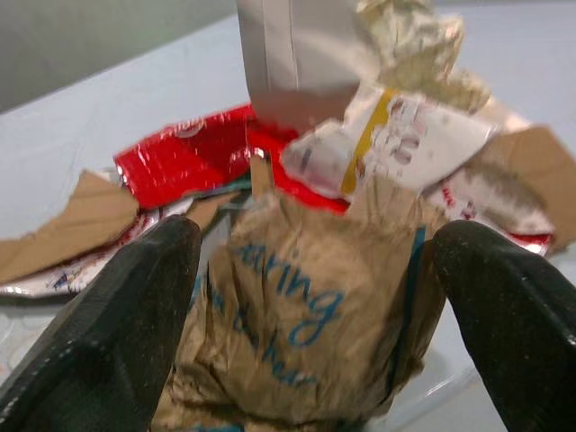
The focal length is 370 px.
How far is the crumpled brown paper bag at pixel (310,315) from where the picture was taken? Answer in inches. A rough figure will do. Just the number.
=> 4
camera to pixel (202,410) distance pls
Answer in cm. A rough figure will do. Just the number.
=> 12
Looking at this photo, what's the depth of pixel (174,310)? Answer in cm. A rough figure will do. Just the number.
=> 8
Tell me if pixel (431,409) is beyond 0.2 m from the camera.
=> No
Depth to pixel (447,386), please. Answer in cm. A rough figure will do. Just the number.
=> 14
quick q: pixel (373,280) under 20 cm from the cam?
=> Yes
